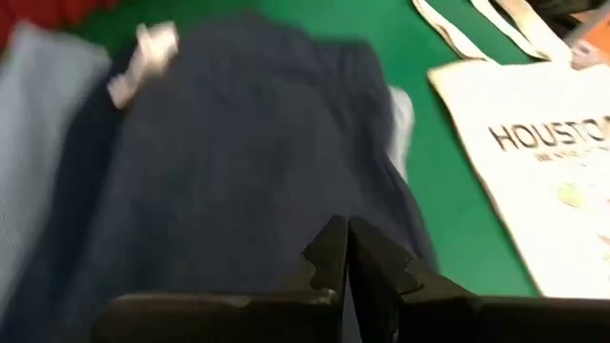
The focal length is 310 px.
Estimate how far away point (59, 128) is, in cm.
14.7
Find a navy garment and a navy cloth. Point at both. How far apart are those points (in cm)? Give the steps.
Navy garment: pixel (93, 127), depth ≈ 15.1 cm
Navy cloth: pixel (251, 156), depth ≈ 16.2 cm
Offset in the image plane ≈ 7.8 cm
Depth offset = 16.2 − 15.1 = 1.1 cm
Straight-line distance = √(offset in the image plane² + depth offset²) = √(7.8² + 1.1²) = 7.9 cm
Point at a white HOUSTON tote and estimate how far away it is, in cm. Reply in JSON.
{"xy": [530, 109], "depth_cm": 34.0}
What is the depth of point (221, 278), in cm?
13.8
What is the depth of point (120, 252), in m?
0.128
